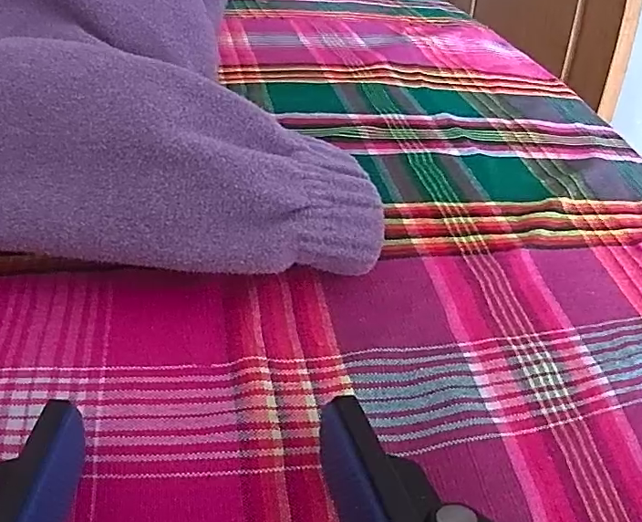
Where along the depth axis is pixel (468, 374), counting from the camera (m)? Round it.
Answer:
Around 0.16 metres
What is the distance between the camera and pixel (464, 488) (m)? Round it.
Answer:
Around 0.13 metres
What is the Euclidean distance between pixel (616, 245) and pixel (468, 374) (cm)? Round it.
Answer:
Around 11 centimetres
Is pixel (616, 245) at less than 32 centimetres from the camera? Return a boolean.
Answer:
True
